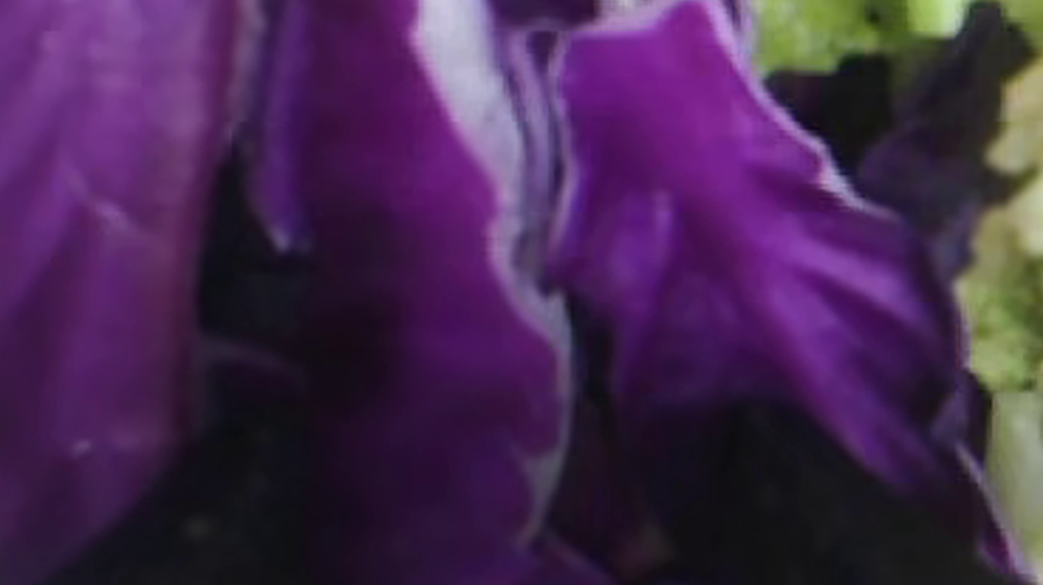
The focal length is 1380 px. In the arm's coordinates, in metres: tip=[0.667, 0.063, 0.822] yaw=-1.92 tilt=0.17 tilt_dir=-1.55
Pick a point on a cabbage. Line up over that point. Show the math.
Cabbage: pixel (422, 430)
Spot straight below the gripper: (518, 511)
Gap right in the picture ≈ -0.009 m
Gap up in the picture ≈ 0.011 m
Picture right, in the arm's axes = (cos(yaw), sin(yaw)) = (cos(-1.92), sin(-1.92)) = (-0.342, -0.940)
Picture up, in the arm's axes = (-sin(yaw), cos(yaw)) = (0.940, -0.342)
Move = gap right × picture right + gap up × picture up = -0.009 × (-0.342, -0.940) + 0.011 × (0.940, -0.342) = (0.013, 0.005) m
Goal = tip + move = (0.667, 0.063) + (0.013, 0.005) = (0.680, 0.068) m
Distance to move = √(0.013² + 0.005²) = 0.014 m
Lined up already (within 0.02 m)? 0.014 < 0.02, so yes
